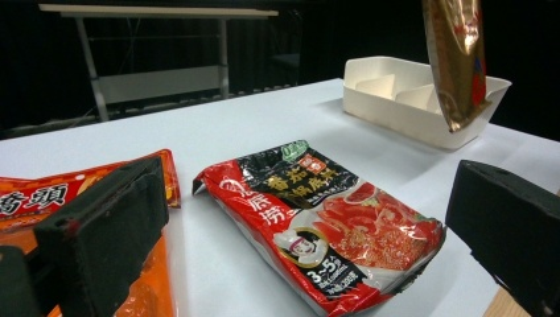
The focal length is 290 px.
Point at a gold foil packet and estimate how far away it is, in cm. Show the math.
Pixel: (452, 16)
Edge pixels: (432, 67), (484, 61)
Apparent span = √((484 - 432)² + (67 - 61)²) = 52 px
Real span ≈ 5.6 cm
Distance from the camera = focal length · real span / apparent span = 290 · 5.6 / 52 = 31.2 cm
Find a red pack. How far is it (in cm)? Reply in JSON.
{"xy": [349, 242], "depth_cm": 21.0}
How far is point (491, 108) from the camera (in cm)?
42.7
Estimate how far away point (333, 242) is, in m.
0.211
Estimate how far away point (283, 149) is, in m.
0.341
